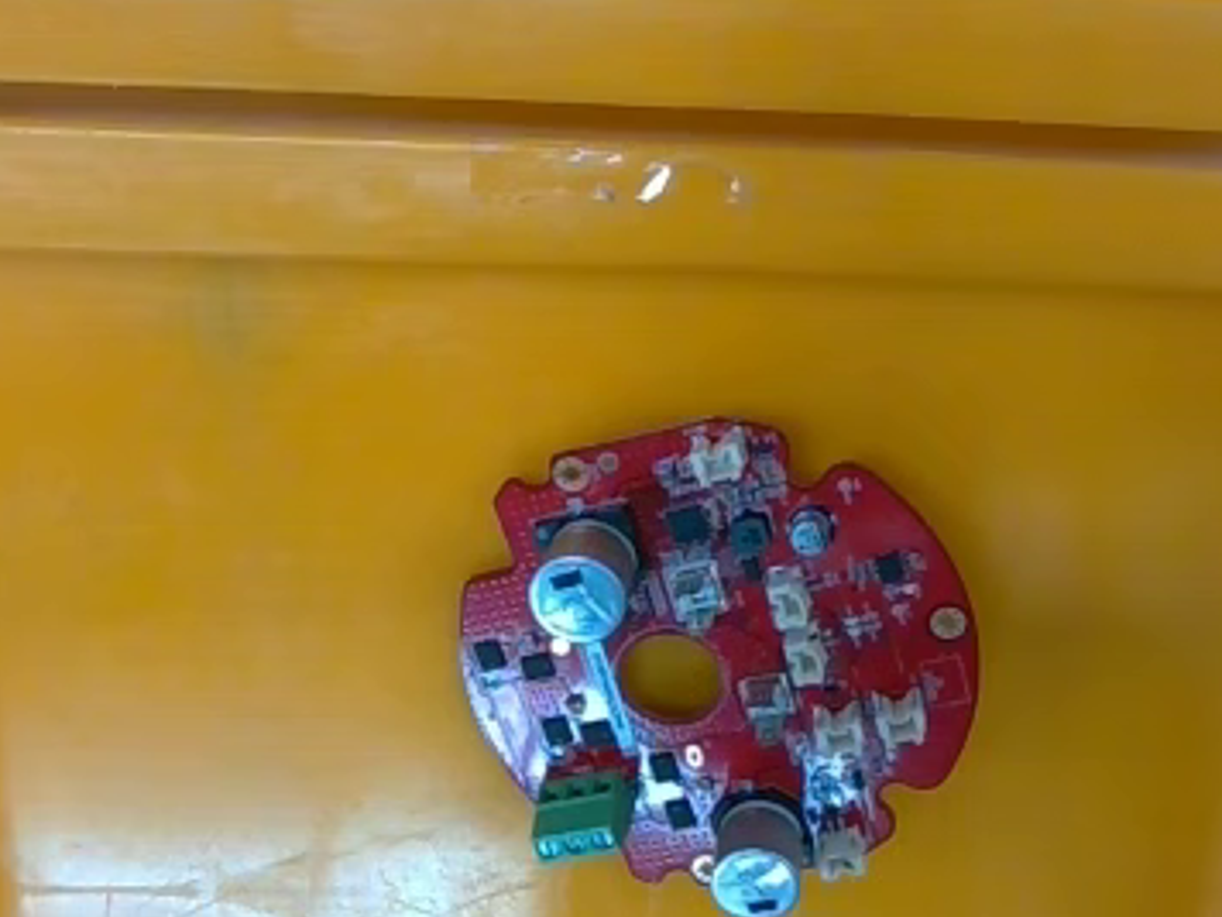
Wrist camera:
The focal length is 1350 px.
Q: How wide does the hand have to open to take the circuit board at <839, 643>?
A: It's about 9.1 cm across.
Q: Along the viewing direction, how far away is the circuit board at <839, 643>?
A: About 23.4 cm.
